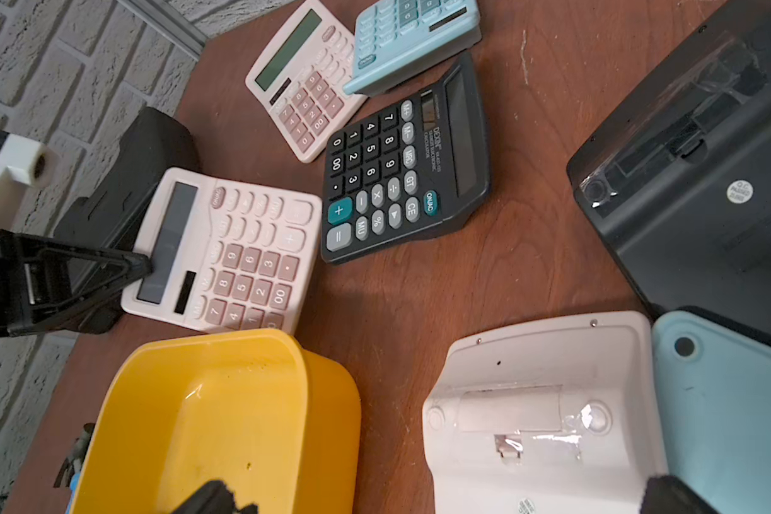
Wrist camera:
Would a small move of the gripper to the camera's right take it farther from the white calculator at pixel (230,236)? yes
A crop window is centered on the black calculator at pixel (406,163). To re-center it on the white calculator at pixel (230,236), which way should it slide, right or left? left
